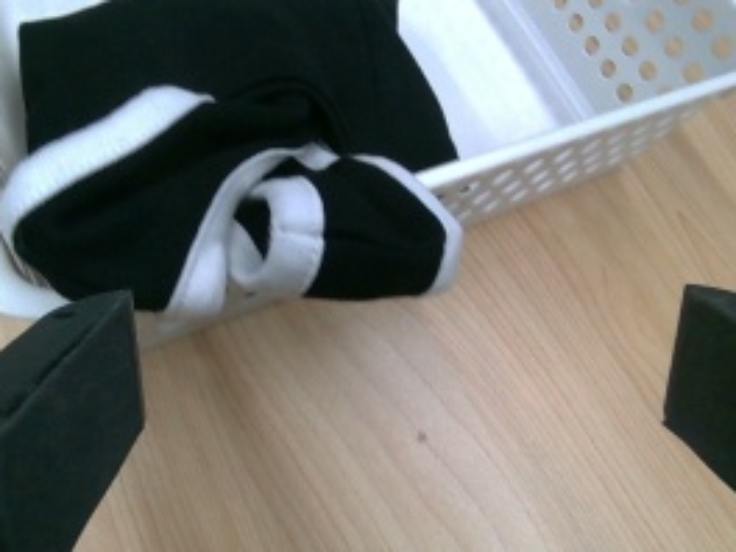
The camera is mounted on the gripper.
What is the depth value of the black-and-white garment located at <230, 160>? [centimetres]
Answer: roughly 14.0 centimeters
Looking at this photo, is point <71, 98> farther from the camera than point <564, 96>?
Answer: no
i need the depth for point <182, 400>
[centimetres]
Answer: roughly 20.6 centimeters
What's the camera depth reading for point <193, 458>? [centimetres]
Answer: roughly 20.0 centimeters
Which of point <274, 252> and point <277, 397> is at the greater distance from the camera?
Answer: point <277, 397>
